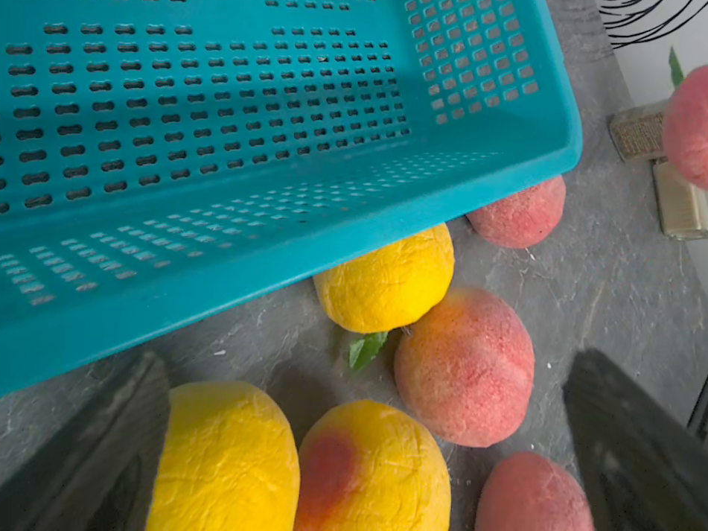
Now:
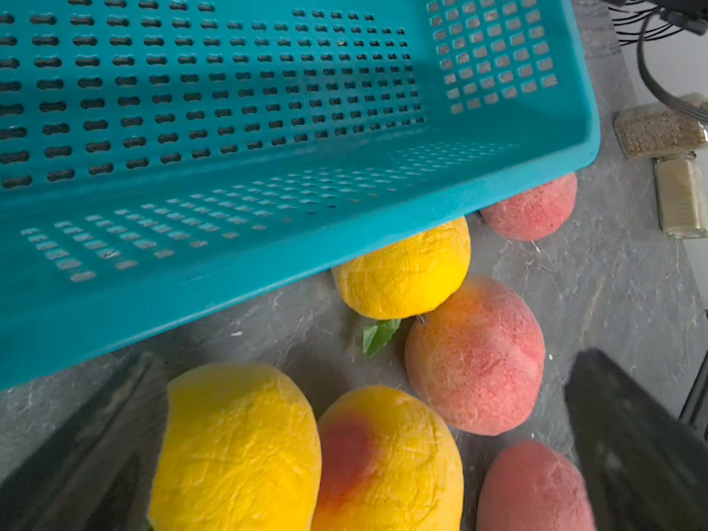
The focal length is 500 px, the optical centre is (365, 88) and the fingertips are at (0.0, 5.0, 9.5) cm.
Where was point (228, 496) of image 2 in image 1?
[199, 515]
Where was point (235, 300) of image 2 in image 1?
[196, 317]
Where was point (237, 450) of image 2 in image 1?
[208, 468]
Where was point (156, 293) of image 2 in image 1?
[117, 313]
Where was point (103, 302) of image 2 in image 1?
[65, 323]
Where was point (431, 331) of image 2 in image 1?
[418, 342]
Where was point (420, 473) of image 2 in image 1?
[402, 487]
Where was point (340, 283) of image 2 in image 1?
[323, 298]
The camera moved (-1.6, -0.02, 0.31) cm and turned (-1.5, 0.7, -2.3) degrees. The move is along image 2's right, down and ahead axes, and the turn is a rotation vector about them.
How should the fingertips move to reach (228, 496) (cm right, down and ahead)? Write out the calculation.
In image 1: (199, 515)
Lens distortion: small
Without the rotation = (199, 515) rotated by (1.5, -0.7, 2.3) degrees = (179, 488)
Shift in x = 179 - 228 = -49 px
Pixels from centre = 179 - 365 = -186 px
Depth = (focal length * move right - pixels from centre * move ahead) / shift = (500 * (-1.6) - (-186) * 0.31) / (-49) = (-800 - (-57.66)) / (-49) = -742.34 / (-49) = 15.1 cm
Right of the camera ~ -4.1 cm
Down from the camera ~ 11.5 cm
Offset = (right, down, depth) - fingertips = (-4.1, 11.5, 15.1) - (0.0, 5.0, 9.5) = (-4.1, 6.5, 5.6) cm
Between the fingers? no
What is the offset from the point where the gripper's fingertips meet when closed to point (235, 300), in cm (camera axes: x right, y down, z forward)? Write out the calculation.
In image 1: (196, 317)
Lens distortion: small
Without the rotation = (196, 317) rotated by (1.5, -0.7, 2.3) degrees = (182, 295)
Shift in x = 182 - 235 = -53 px
Pixels from centre = 182 - 365 = -183 px
Depth = (focal length * move right - pixels from centre * move ahead) / shift = (500 * (-1.6) - (-183) * 0.31) / (-53) = (-800 - (-56.73)) / (-53) = -743.27 / (-53) = 14.0 cm
Right of the camera ~ -3.6 cm
Down from the camera ~ 5.5 cm
Offset = (right, down, depth) - fingertips = (-3.6, 5.5, 14.0) - (0.0, 5.0, 9.5) = (-3.6, 0.5, 4.5) cm
Between the fingers? no
